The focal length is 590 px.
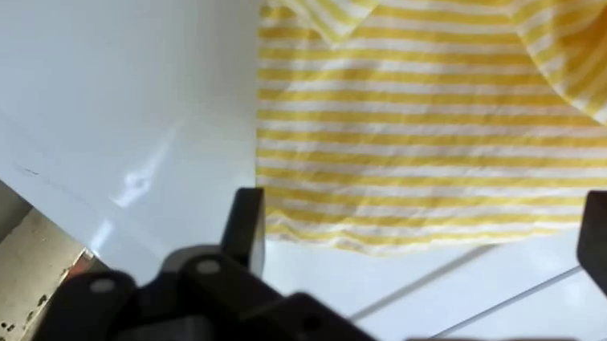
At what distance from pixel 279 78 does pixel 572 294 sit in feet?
0.687

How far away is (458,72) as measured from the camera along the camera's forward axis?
0.224 meters

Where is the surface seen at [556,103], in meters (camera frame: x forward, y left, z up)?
(0.221, -0.096, 0.026)

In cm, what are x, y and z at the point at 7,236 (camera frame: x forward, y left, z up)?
(64.4, 32.0, -7.1)

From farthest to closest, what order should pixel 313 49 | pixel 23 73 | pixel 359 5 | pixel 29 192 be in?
pixel 29 192 > pixel 23 73 > pixel 313 49 > pixel 359 5

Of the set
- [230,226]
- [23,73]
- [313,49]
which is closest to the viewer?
[230,226]

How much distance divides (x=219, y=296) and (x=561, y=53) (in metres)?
0.155

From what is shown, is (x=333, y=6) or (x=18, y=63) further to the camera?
(x=18, y=63)

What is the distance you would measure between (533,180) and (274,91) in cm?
10.5

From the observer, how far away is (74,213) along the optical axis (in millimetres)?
341

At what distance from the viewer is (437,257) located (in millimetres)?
322

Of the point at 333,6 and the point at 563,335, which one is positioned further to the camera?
the point at 563,335

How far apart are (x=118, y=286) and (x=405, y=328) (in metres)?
0.273

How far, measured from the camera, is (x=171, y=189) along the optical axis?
1.059 ft

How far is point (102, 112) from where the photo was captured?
0.303m

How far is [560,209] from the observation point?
9.14 inches

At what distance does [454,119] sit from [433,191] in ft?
0.095

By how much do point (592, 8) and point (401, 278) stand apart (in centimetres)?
18.6

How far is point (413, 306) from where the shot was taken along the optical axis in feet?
1.128

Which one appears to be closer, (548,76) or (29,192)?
(548,76)

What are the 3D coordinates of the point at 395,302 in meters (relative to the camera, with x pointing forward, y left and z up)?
(0.344, -0.053, -0.076)

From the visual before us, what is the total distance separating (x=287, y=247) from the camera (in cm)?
33.3

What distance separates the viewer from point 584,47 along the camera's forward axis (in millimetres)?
199
